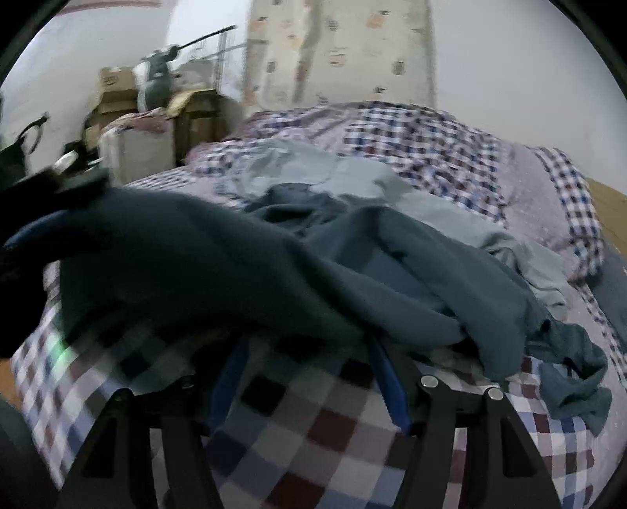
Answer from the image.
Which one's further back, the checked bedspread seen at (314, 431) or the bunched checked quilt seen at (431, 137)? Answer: the bunched checked quilt
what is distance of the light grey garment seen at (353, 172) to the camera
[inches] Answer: 21.3 inches
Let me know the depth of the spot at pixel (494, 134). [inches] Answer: 30.8 inches
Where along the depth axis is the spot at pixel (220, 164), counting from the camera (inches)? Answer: 26.4 inches
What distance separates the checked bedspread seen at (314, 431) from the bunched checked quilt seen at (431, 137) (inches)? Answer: 34.4 inches
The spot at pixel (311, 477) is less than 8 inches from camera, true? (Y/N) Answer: Y
